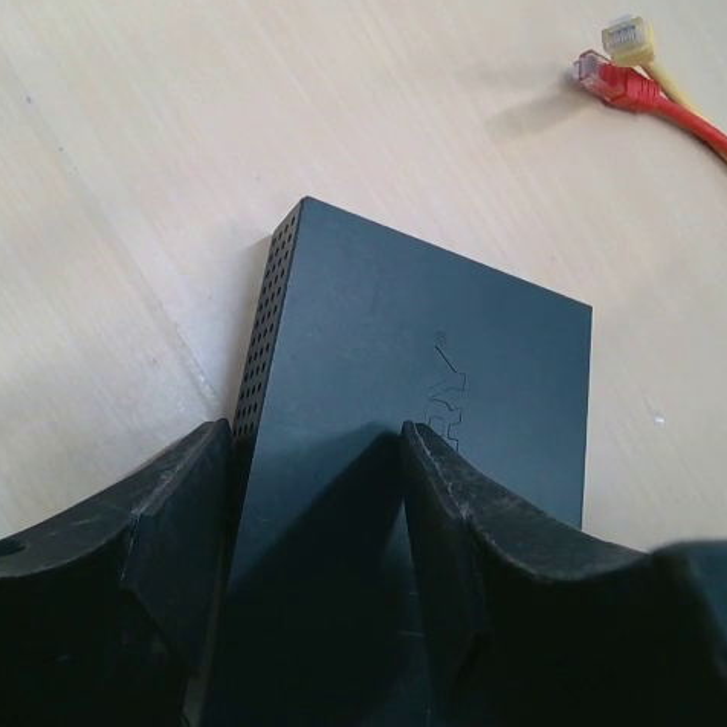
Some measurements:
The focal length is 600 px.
The remaining forward travel before the fingers are even with the yellow plug is 16.0 cm.
Horizontally, the yellow plug is offset from the gripper to the right.
